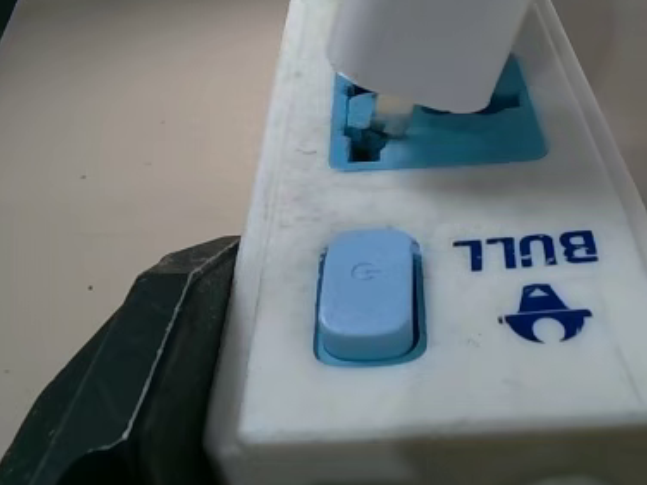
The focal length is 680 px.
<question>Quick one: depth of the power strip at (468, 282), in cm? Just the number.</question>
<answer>7.8</answer>
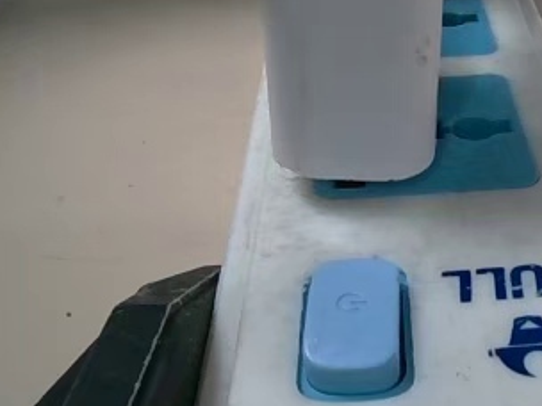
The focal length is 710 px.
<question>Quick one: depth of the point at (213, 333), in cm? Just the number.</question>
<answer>8.3</answer>
